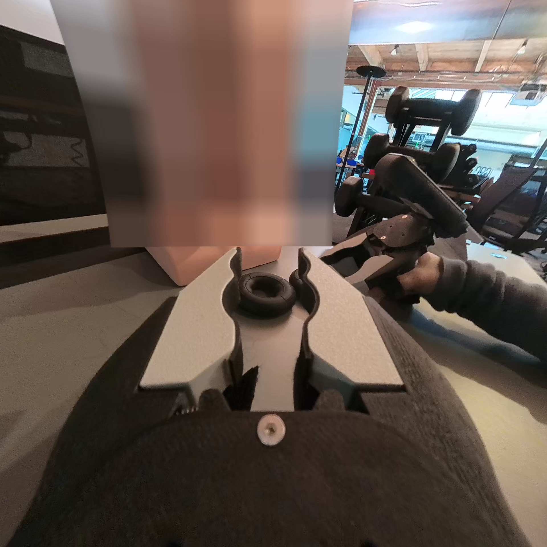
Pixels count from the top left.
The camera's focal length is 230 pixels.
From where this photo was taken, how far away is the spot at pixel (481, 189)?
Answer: 262.8 cm.
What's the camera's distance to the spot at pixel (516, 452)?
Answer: 16.7 cm.
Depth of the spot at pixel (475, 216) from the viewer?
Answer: 181.1 cm.
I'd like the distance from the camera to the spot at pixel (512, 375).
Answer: 23.5 cm.
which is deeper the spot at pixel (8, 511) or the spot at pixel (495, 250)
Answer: The spot at pixel (495, 250).
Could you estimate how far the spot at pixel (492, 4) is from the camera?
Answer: 269.7 cm.
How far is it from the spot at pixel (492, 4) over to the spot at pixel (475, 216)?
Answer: 301.5 cm.
